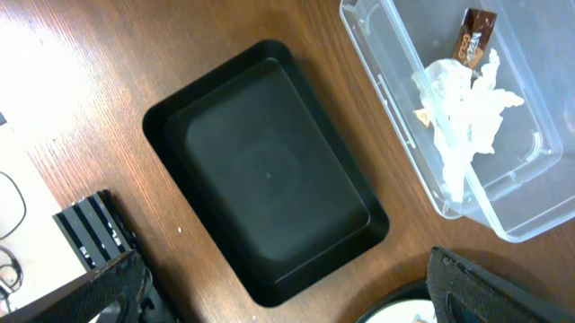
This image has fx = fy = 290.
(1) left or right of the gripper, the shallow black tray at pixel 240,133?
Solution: Left
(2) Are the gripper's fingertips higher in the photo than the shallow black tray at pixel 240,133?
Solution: No
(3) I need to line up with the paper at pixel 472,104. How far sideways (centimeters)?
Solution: Right 21.4 centimeters
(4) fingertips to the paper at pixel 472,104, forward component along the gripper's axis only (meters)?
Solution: 0.264 meters
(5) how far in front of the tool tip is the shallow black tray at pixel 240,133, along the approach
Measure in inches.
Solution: 10.7 inches
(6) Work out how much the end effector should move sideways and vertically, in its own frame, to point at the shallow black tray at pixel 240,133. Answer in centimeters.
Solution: Left 6.0 centimeters; down 5.5 centimeters
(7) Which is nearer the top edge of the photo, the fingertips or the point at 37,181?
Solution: The point at 37,181
